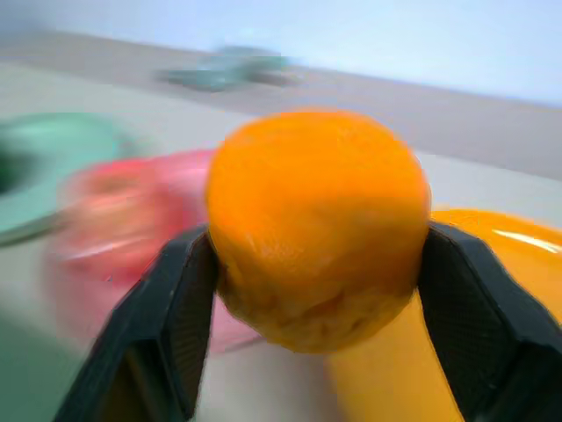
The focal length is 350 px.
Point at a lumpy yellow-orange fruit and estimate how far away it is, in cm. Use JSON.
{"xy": [319, 198], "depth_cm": 7.4}
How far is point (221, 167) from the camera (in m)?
0.082
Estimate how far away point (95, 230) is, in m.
0.201
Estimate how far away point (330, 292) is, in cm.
7.5
